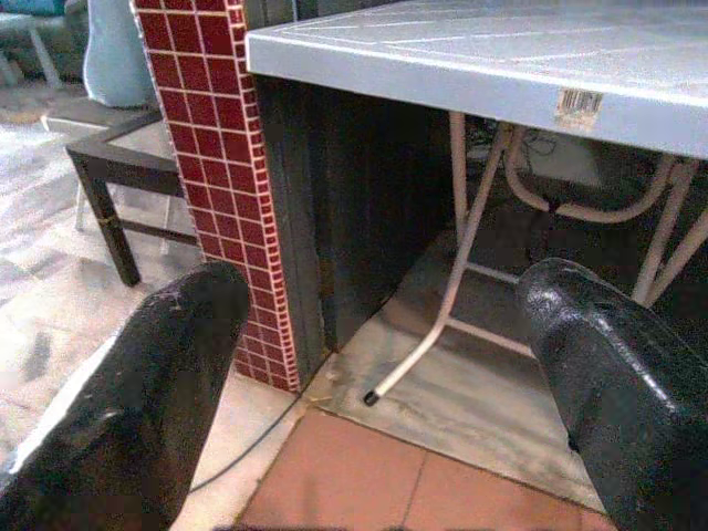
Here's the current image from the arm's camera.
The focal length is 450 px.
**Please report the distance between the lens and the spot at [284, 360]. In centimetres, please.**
approx. 89.5 centimetres

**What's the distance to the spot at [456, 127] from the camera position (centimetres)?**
approx. 62.8 centimetres

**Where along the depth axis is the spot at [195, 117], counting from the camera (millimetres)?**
approx. 625 millimetres

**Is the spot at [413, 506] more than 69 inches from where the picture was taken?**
no

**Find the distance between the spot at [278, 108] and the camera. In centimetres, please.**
approx. 62.1 centimetres

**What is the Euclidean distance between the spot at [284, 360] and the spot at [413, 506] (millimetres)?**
approx. 354 millimetres

